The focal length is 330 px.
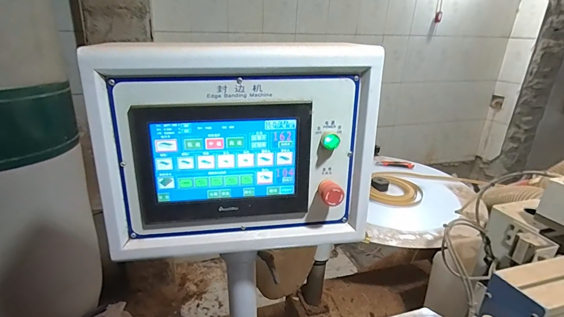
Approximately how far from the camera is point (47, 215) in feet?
3.939

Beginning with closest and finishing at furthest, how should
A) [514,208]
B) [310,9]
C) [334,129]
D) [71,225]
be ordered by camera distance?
[334,129] → [514,208] → [71,225] → [310,9]

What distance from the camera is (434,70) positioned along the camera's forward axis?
2.489 metres

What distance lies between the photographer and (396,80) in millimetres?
2331

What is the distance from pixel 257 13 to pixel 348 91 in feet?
5.045

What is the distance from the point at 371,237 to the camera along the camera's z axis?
41.15 inches

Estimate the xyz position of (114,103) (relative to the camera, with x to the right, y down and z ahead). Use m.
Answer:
(-0.241, -0.079, 0.464)

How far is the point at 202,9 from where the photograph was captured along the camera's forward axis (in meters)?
1.766

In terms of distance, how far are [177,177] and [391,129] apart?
2.204 m

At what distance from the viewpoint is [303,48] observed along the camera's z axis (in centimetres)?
49.2

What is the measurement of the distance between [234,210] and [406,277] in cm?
103.3

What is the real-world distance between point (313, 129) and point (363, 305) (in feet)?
2.994

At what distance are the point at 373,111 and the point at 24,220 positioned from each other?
128.2cm

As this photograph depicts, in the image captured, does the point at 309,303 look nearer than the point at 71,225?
Yes

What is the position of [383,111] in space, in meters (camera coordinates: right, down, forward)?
(0.700, -0.325, 2.376)

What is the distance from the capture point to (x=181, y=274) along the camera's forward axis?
2.092m

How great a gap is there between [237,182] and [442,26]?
7.824 feet

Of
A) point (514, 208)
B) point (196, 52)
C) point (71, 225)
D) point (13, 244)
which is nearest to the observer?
point (196, 52)

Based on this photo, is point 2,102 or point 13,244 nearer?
point 2,102

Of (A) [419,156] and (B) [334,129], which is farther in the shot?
(A) [419,156]

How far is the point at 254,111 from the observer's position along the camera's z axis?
515mm

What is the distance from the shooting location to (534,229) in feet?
2.295

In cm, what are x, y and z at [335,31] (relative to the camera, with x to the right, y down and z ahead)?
(32.8, -78.8, 211.2)
